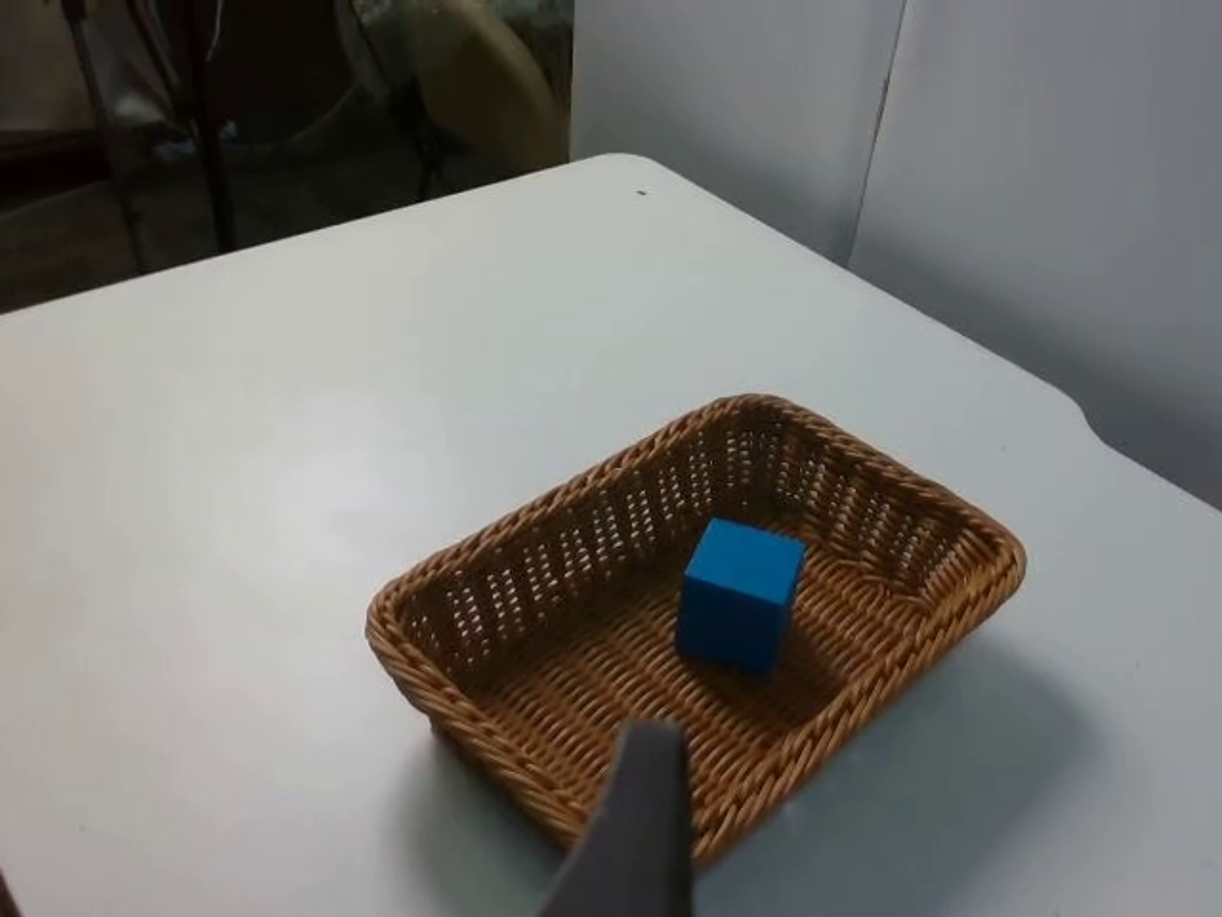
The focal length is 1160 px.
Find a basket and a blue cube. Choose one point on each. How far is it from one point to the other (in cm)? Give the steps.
Basket: pixel (527, 635), depth ≈ 59.5 cm
Blue cube: pixel (739, 581), depth ≈ 56.4 cm
Difference across the image ≈ 10.9 cm
Depth difference = 59.5 − 56.4 = 3.1 cm
Distance = √(difference across the image² + depth difference²) = √(10.9² + 3.1²) = 11.3 cm
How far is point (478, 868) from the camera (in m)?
0.502
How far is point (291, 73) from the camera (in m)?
2.397
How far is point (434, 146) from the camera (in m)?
2.399
